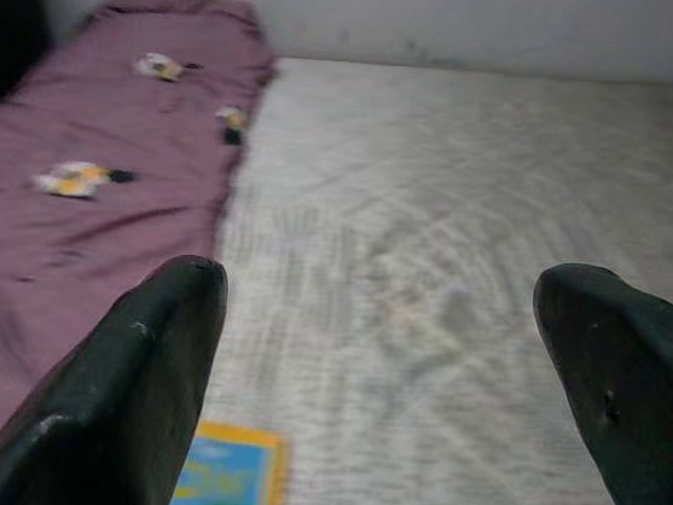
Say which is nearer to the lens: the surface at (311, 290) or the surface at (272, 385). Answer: the surface at (272, 385)
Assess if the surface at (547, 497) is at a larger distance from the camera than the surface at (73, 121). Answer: no
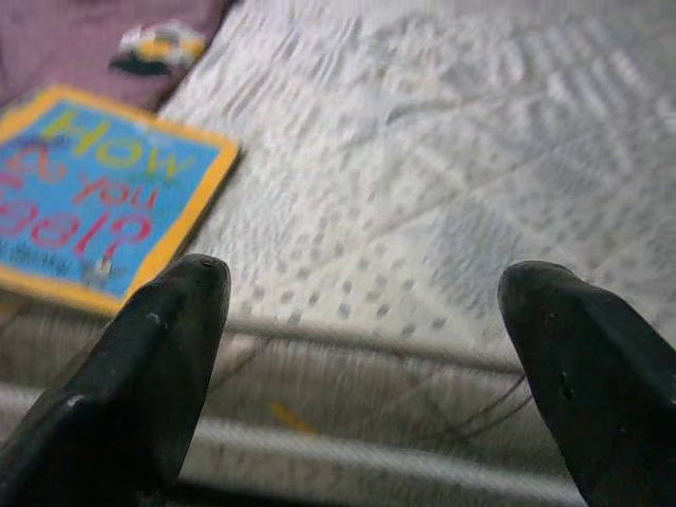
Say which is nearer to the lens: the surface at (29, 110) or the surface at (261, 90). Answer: the surface at (29, 110)
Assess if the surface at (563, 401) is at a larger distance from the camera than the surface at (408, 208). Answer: no
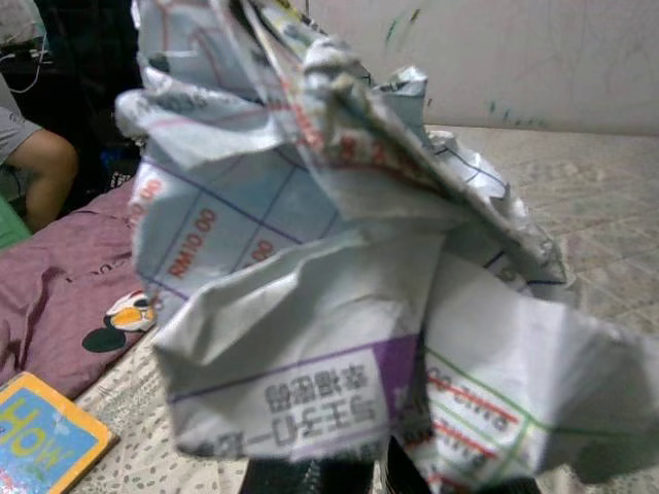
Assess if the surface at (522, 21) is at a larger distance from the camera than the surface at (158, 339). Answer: yes
